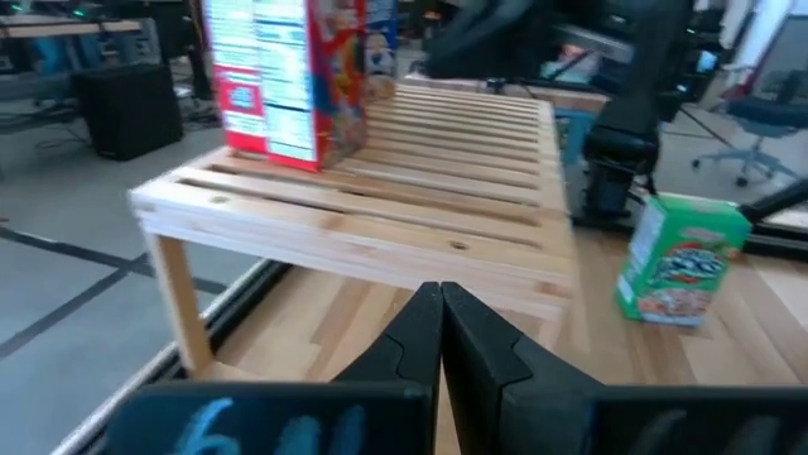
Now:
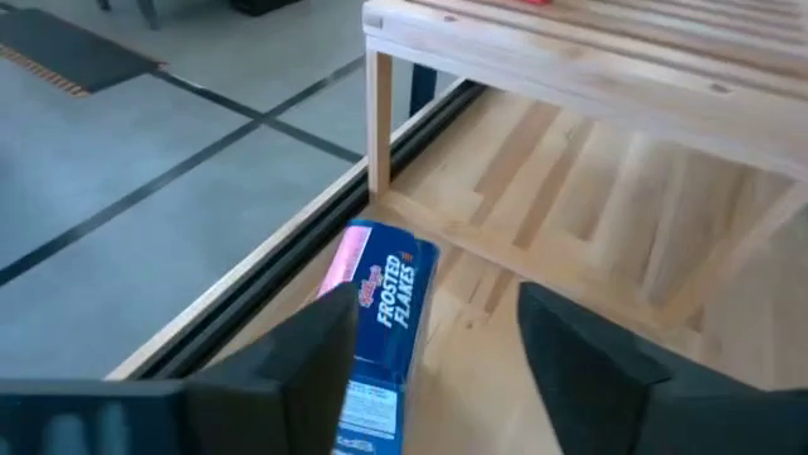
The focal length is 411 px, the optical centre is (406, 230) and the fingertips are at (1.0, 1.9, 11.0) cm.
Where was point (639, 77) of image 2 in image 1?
[388, 244]
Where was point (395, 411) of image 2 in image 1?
out of view
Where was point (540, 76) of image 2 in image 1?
[311, 248]
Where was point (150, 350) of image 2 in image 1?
out of view
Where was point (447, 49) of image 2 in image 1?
[222, 229]
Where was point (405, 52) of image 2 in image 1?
[187, 233]
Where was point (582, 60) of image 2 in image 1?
[339, 231]
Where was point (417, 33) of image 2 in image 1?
[187, 216]
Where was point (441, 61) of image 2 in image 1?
[221, 240]
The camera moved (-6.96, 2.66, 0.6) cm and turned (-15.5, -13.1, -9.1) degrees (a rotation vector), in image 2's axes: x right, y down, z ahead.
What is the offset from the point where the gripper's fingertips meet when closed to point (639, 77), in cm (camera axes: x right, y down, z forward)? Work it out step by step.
Same point in image 1: (388, 244)
Lens distortion: small
Without the rotation = (388, 244) rotated by (15.5, 13.1, 9.1) degrees = (491, 135)
Shift in x = 491 - 639 = -148 px
Pixels from centre = 491 - 406 = 85 px
Depth = (focal length * move right - pixels from centre * move ahead) / shift = (411 * (-6.96) - 85 * 0.6) / (-148) = (-2860.56 - 51) / (-148) = -2911.56 / (-148) = 19.7 cm
Right of the camera = (x - centre x) * depth / focal length = (639 - 406) * 19.7 / 411 = 11.2 cm
Down from the camera = (y - centre y) * depth / focal length = (77 - 230) * 19.7 / 411 = -7.3 cm
From the fingertips = (right, down, depth) - fingertips = (11.2, -7.3, 19.7) - (1.0, 1.9, 11.0) = (10.2, -9.2, 8.7) cm
Is that point where the fingertips would close? no
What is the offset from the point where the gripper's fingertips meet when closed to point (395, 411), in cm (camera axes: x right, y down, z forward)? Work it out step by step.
Same point in image 1: out of view, so can't triangulate
Estimated depth ≈ 14.4 cm
Right of the camera = (x - centre x) * depth / focal length = (395 - 406) * 14.4 / 411 = -0.4 cm
Down from the camera = (y - centre y) * depth / focal length = (411 - 230) * 14.4 / 411 = 6.3 cm
From the fingertips = (right, down, depth) - fingertips = (-0.4, 6.3, 14.4) - (1.0, 1.9, 11.0) = (-1.4, 4.4, 3.4) cm
Is that point where the fingertips would close? no
